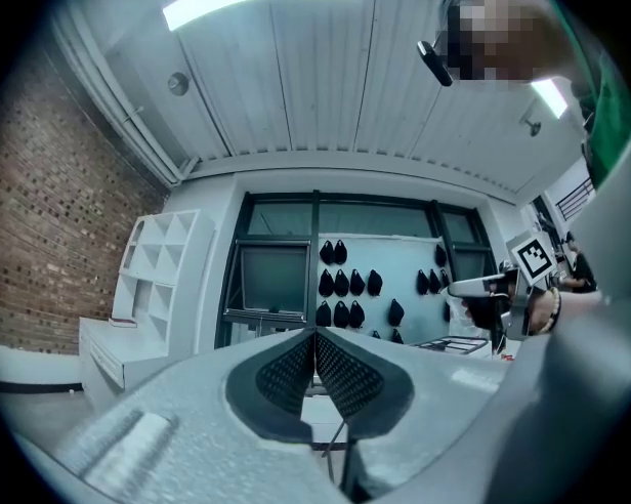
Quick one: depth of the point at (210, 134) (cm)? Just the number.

133

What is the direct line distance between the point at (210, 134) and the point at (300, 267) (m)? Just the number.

1.91

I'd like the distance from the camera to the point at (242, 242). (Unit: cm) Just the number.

164

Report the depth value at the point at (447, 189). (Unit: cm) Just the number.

160

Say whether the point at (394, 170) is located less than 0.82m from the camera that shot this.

no

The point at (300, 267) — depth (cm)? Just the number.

171

